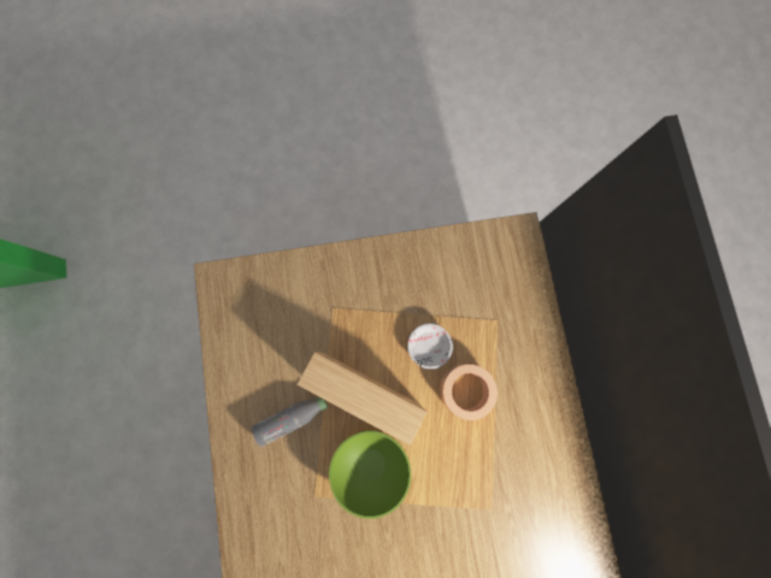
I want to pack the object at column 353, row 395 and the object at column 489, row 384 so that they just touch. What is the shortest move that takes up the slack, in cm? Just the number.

4.6

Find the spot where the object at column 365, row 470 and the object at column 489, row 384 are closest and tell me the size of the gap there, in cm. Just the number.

11.8

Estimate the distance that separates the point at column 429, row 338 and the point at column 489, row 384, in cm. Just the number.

15.4

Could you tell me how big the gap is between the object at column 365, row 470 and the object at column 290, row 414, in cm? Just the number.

7.4

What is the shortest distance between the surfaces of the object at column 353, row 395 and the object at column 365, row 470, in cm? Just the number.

0.9

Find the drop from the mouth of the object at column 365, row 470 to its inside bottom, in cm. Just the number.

7.3

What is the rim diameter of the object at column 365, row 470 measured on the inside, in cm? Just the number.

14.7

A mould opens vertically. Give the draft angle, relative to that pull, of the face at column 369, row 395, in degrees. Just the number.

90

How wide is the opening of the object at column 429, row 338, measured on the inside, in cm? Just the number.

8.5

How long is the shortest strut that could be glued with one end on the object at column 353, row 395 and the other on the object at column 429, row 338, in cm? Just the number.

7.0

